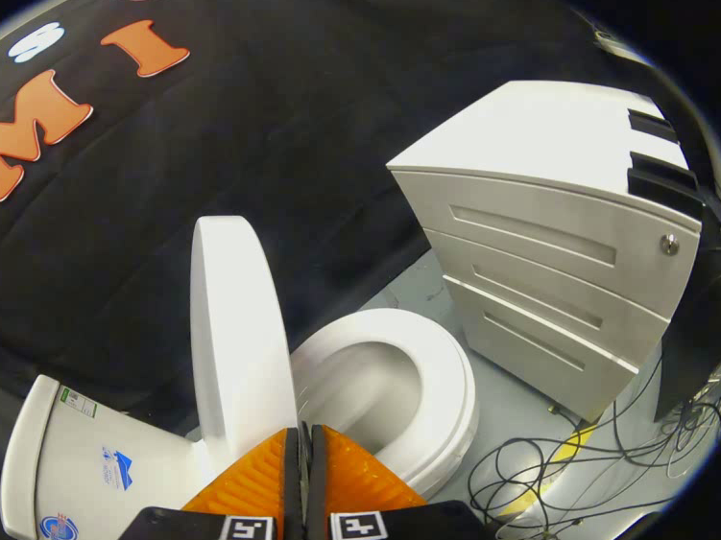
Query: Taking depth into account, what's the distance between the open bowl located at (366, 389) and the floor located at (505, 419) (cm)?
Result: 41.9 centimetres.
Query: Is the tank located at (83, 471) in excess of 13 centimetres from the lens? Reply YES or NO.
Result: YES.
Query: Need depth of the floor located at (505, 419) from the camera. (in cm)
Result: 65.9 centimetres.
